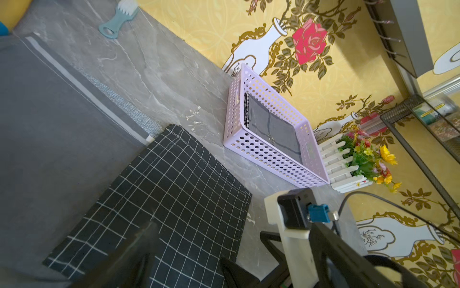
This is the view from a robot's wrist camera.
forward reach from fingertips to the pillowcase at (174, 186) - 12.8 centimetres
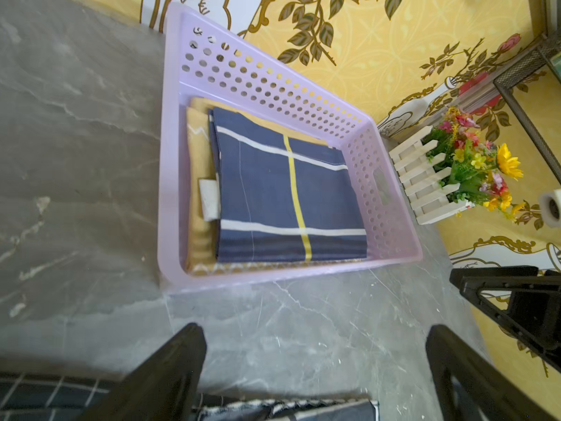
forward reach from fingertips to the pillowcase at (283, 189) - 20.4 centimetres
